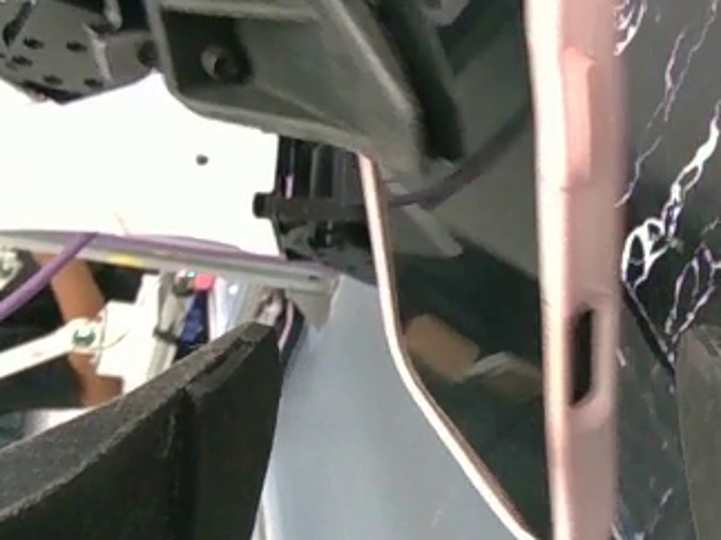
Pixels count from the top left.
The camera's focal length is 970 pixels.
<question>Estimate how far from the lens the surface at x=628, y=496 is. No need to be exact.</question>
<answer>43 cm</answer>
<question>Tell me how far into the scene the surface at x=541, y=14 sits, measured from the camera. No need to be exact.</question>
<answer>11 cm</answer>
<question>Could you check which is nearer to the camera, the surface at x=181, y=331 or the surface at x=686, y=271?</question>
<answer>the surface at x=686, y=271</answer>
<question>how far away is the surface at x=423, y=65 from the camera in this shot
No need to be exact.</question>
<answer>16 cm</answer>
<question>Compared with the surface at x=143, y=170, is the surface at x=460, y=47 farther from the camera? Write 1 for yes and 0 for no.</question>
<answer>0</answer>
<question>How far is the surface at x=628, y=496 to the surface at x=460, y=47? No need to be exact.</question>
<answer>32 cm</answer>
